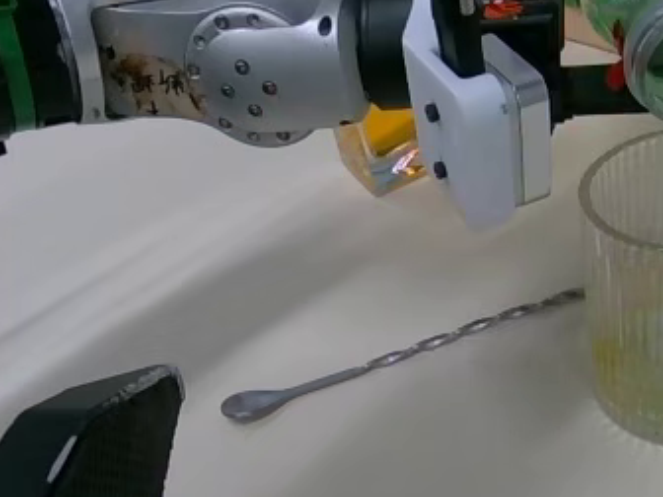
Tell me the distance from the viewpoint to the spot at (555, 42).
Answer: 251 mm.
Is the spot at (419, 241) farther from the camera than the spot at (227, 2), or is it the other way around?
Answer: The spot at (419, 241).
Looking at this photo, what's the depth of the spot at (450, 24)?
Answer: 218 mm.
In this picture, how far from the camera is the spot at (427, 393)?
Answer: 318 mm.
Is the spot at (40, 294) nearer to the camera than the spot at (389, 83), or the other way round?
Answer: The spot at (389, 83).
